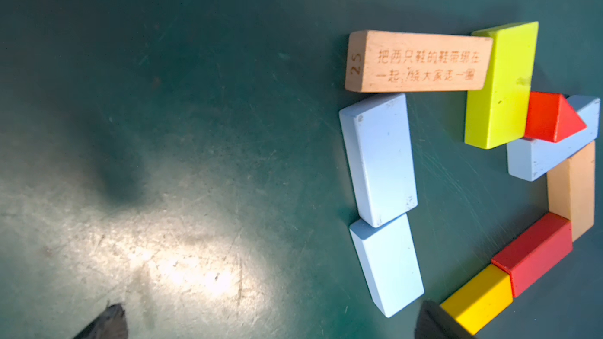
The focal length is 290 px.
- If a scanner read this picture from top to bottom, which of the light blue bar seen at (387, 264) or the red triangle would get scanned first?
- the red triangle
- Would cropping away the right half of the photo leave the yellow bar seen at (478, 297) in it?
- no
- If the red triangle were turned to face the light blue bar seen at (387, 264), would it be facing to the right or left in the photo?
- left
- Which side of the light blue bar seen at (387, 264), left or right, should a spoon go if it must sit between the light blue bar seen at (387, 264) and the red triangle in the picture?
- right
